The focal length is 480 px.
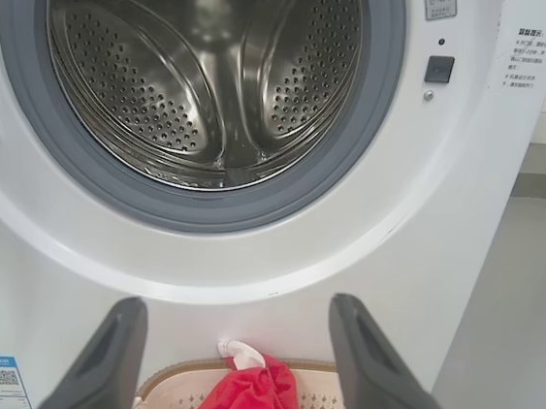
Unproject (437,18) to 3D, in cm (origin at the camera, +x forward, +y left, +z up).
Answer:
(40.4, -13.5, 15.1)

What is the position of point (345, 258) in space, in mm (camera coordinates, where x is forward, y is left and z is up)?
(495, -76, -57)

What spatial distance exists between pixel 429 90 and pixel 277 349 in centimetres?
32.1

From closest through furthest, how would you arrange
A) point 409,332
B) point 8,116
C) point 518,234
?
point 8,116, point 409,332, point 518,234

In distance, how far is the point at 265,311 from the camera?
1.692ft

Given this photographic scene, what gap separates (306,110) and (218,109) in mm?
84

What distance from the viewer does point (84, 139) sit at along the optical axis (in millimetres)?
441

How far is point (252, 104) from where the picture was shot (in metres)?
0.45

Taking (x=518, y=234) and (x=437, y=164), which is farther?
(x=518, y=234)

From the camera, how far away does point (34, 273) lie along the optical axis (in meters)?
0.47

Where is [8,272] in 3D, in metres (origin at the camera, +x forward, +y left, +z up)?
(0.463, 0.271, -0.070)

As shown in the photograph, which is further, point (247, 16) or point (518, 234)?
point (518, 234)

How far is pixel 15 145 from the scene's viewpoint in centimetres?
42.1

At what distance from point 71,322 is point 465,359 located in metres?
0.61

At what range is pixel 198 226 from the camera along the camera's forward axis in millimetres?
480

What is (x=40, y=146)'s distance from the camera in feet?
1.40

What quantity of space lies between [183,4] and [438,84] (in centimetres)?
23.5

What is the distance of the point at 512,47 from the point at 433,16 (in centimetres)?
6.9

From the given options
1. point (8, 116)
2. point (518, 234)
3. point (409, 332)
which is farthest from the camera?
point (518, 234)

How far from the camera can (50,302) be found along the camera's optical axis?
48.6 centimetres

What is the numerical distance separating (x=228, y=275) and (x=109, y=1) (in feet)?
0.95

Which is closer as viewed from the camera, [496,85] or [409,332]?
[496,85]

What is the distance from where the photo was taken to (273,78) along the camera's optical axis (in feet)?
1.45
